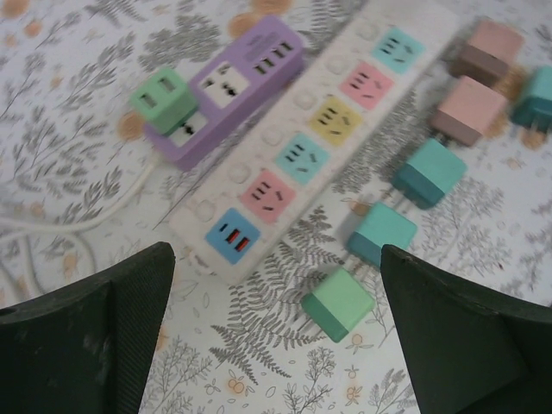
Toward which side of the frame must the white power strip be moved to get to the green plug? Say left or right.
Left
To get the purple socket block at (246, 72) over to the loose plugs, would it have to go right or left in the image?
Right
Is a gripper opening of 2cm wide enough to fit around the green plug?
No
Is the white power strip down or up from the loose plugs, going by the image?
Up
